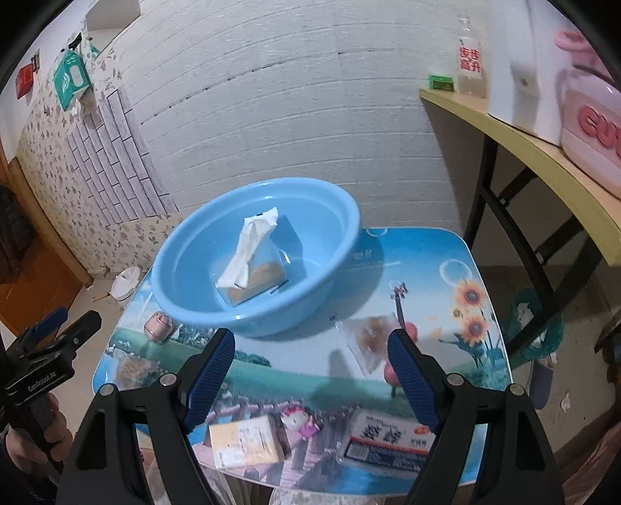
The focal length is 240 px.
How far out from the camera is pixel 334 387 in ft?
0.694

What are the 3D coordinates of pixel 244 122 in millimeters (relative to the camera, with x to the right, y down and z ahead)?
(-192, -413, 570)

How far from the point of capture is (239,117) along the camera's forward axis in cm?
55.9

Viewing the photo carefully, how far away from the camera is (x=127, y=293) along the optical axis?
0.939 meters

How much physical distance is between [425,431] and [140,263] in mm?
1551

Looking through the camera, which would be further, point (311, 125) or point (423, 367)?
point (311, 125)

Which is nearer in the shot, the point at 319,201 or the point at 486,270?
the point at 319,201

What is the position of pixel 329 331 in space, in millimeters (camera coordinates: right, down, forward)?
(21, 73, 259)

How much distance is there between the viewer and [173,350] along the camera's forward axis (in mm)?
269

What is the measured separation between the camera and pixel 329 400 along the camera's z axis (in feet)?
0.666

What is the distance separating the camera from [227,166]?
0.686 meters

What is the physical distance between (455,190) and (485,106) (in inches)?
15.64

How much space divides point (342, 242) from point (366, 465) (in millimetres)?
194

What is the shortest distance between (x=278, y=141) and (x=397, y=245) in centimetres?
48.1

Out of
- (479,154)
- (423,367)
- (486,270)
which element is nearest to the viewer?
(423,367)

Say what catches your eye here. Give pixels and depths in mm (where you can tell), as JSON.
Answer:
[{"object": "white box", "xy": [388, 439], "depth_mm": 145}, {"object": "yellow box", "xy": [245, 443], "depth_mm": 161}, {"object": "yellow shelf table", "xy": [524, 143]}, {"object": "white tube", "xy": [252, 244]}, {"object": "picture-printed table", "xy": [427, 264], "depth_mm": 302}, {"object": "blue basin", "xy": [186, 248], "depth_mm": 305}]

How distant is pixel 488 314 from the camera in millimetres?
227

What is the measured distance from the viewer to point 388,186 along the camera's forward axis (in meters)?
0.666
